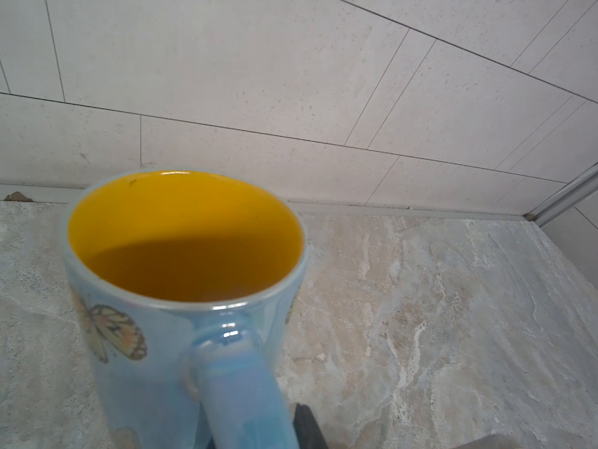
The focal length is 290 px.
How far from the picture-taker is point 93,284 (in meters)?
0.068

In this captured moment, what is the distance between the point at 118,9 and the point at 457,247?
49.8 centimetres

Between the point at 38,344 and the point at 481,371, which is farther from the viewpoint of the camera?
the point at 481,371

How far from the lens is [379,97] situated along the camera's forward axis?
350 mm

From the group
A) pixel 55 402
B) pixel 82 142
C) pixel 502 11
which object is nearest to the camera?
pixel 55 402

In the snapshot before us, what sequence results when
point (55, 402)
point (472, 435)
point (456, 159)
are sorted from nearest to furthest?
point (55, 402)
point (472, 435)
point (456, 159)

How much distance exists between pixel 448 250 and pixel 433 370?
20.6 centimetres

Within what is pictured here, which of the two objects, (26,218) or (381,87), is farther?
(381,87)

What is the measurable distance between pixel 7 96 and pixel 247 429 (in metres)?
0.304

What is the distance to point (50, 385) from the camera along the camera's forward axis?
0.534ft

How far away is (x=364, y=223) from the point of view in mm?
420

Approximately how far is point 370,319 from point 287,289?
0.253 metres

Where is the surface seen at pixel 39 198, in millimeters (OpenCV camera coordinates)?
(-250, -24, 249)

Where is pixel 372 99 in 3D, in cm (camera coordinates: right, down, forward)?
(7.8, -12.8, 34.8)

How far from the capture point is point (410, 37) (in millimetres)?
312

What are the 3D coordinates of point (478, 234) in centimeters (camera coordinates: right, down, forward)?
(29.9, 1.9, 53.5)

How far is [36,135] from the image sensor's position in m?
0.238

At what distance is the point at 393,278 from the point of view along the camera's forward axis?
0.373 meters

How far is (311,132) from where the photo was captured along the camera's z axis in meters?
0.350

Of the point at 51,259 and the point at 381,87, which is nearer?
the point at 51,259

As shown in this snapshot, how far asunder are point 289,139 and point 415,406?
0.942 ft

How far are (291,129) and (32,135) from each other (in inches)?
9.87

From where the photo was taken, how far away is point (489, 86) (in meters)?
0.397
